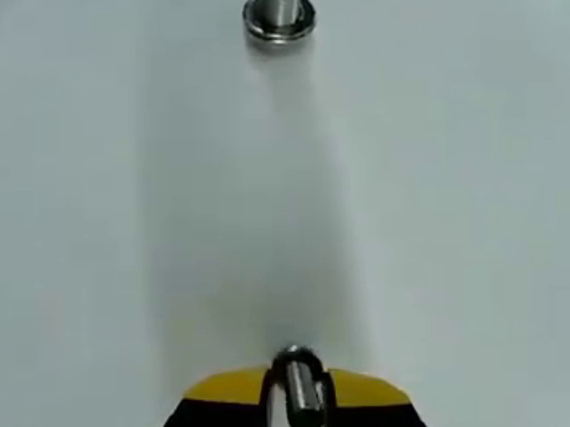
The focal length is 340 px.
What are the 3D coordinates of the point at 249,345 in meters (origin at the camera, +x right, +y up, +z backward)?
(-0.015, -0.055, -0.134)

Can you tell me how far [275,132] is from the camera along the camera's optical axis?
15.3 cm

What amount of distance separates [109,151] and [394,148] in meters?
0.14

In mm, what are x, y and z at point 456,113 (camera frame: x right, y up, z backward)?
(92, 54, -161)

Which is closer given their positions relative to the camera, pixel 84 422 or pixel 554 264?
pixel 84 422

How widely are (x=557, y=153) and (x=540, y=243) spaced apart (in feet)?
0.21

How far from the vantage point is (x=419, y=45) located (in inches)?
6.64

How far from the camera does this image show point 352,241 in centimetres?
14.5

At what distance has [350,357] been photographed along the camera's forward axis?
0.443 ft

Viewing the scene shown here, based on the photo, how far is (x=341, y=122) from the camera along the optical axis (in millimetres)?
156

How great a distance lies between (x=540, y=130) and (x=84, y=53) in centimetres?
27.8

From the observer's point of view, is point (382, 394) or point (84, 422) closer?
point (382, 394)

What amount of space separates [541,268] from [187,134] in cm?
19.8

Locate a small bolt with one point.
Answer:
(299, 387)

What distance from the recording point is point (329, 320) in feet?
0.45

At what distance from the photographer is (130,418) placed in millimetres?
124

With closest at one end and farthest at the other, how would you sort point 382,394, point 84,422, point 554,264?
point 382,394 → point 84,422 → point 554,264

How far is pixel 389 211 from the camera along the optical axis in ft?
0.49
